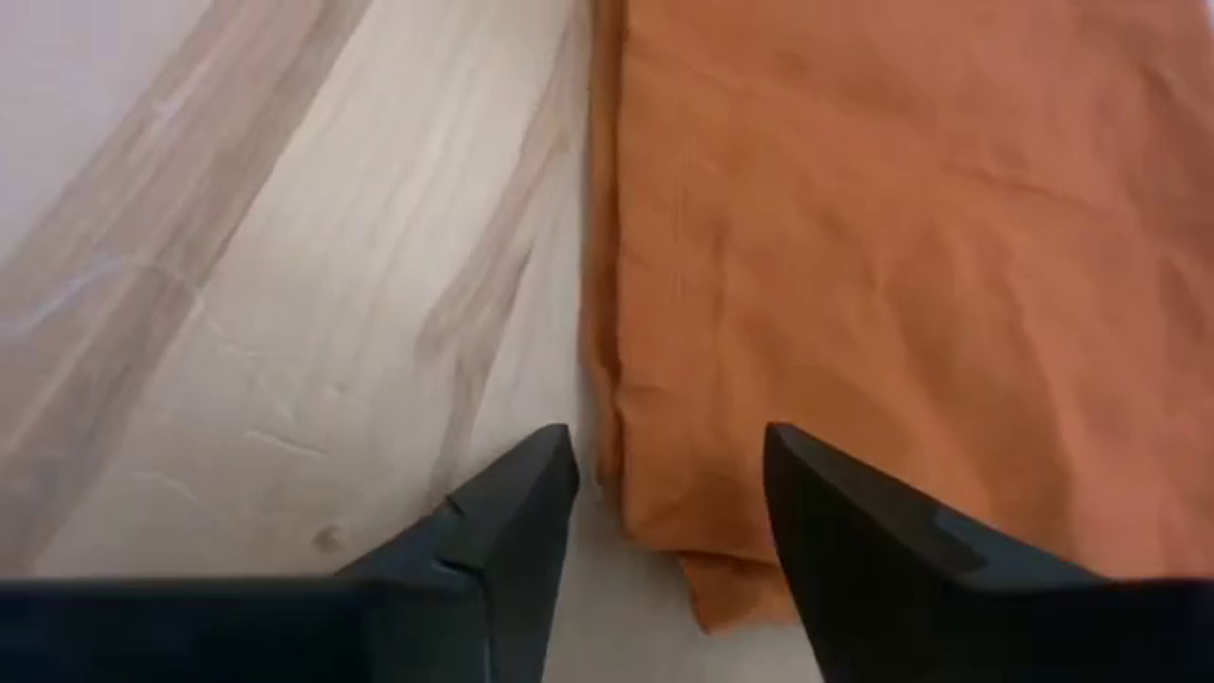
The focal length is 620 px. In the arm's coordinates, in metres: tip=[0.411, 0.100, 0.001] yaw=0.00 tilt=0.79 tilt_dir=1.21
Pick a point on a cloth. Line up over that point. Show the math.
Cloth: at (900, 266)
Spot straight below the gripper: (667, 448)
Gap right in the picture ≈ 0.060 m
Gap up in the picture ≈ 0.047 m
Picture right, in the arm's axes = (cos(yaw), sin(yaw)) = (cos(0.00), sin(0.00)) = (1.000, 0.000)
Picture up, in the arm's axes = (-sin(yaw), cos(yaw)) = (0.000, 1.000)
Move = gap right × picture right + gap up × picture up = 0.060 × (1.000, 0.000) + 0.047 × (0.000, 1.000) = (0.060, 0.047) m
New position = tip + move = (0.411, 0.100) + (0.060, 0.047) = (0.471, 0.147) m
Length of the move = √(0.060² + 0.047²) = 0.076 m
Lined up before moving (within 0.02 m)? 0.076 ≥ 0.02, so no
